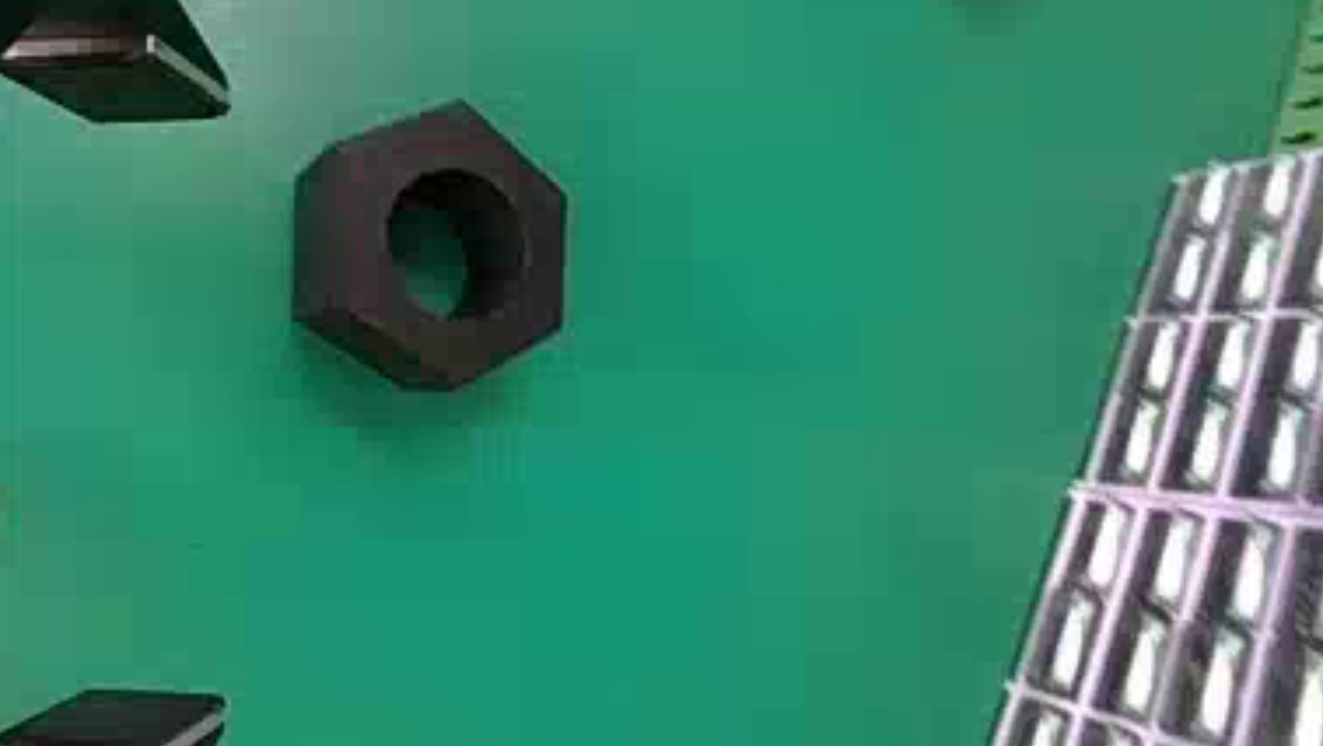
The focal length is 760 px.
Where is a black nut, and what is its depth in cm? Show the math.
Location: (439, 162)
Edge pixels: (300, 241), (562, 250)
Size in the image = sqrt((562 - 300)**2 + (250 - 241)**2) = 262 px
True size ~ 9.0 cm
Distance from the camera = focal length * true size / size in the image = 760 * 9.0 / 262 = 26.1 cm
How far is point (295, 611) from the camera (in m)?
0.272
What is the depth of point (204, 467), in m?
0.255
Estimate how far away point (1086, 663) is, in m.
0.520
